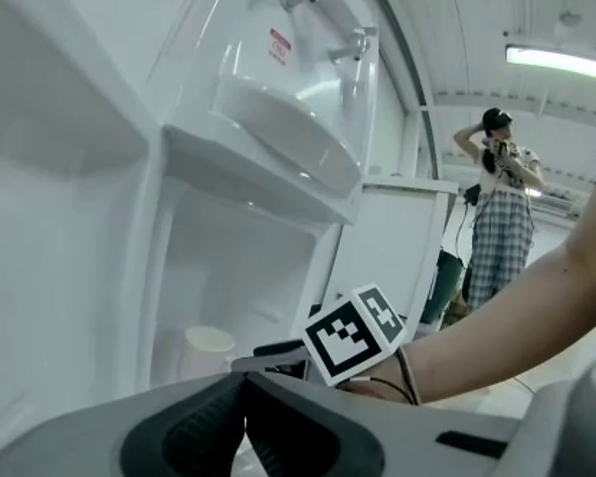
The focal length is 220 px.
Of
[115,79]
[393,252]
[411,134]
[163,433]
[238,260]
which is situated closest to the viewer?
[163,433]

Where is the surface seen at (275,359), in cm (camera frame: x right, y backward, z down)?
(-2.1, -22.6, 13.8)

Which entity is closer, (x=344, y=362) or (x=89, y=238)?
(x=89, y=238)

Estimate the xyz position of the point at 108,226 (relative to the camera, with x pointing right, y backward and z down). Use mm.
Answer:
(-105, -94, -10)

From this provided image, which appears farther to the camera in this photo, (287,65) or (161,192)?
(287,65)

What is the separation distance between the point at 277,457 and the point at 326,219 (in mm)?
280

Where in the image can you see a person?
[497, 189]

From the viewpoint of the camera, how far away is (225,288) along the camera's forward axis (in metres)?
0.401

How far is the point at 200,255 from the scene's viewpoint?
357mm

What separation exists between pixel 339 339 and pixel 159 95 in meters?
0.235

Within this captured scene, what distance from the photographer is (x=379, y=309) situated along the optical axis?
20.6 centimetres

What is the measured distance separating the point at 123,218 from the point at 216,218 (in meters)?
0.270

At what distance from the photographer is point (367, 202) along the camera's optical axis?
1.123m

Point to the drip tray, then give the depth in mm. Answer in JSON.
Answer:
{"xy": [285, 137], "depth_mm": 176}

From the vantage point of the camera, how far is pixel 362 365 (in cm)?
17.3

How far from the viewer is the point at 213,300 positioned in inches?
15.10

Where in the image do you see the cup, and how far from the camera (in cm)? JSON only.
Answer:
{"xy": [209, 350], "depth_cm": 27.4}

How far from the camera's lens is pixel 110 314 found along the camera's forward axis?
10.1 cm

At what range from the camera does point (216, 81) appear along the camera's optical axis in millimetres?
137

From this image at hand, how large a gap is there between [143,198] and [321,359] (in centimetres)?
19.7
